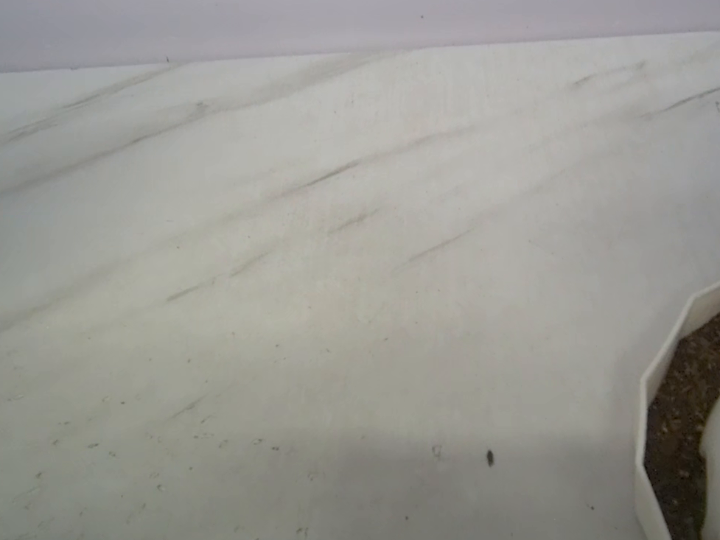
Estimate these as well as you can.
Between the point at (91, 534) and the point at (399, 448), how far is it? [meters] A rough figure will do. The distance of the point at (399, 448) from the point at (91, 534) is about 0.10 m.
Please estimate how far the point at (94, 72) lies from the point at (131, 508). [meters] A rough figure will do. The direct distance between the point at (94, 72) and the point at (131, 508) works out to 0.29 m.
How much distance lies between the point at (31, 359) and the point at (397, 155), point to point? [meters] A rough figure will do. distance from the point at (31, 359) to the point at (397, 155) is roughly 0.18 m
So which is further, the point at (399, 448) or the point at (397, 155)? Comparing the point at (399, 448) with the point at (397, 155), the object at greater depth is the point at (397, 155).
How far back from the lens is the point at (91, 534)? [meters] A rough figure will do. Relative to the camera, the point at (91, 534) sits at a depth of 0.16 m.
Work out how far the point at (31, 359) is from the camera's viewpoint. [meters] A rough figure will do. As far as I can tell, the point at (31, 359) is 0.21 m from the camera.
